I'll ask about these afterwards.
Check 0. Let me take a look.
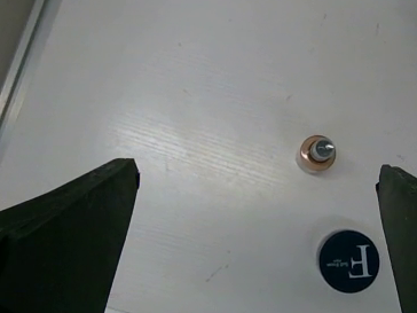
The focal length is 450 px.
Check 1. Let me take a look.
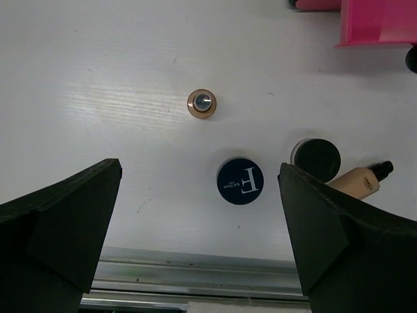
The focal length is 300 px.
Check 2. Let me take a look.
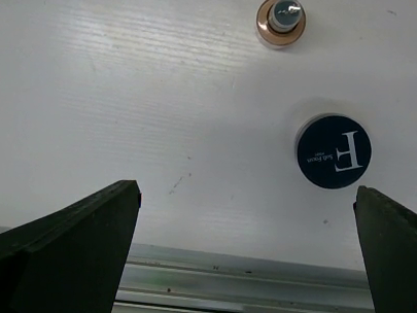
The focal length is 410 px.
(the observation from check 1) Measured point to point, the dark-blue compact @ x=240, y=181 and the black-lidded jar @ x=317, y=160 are 108 millimeters apart.
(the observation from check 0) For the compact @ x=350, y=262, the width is 62 millimeters.
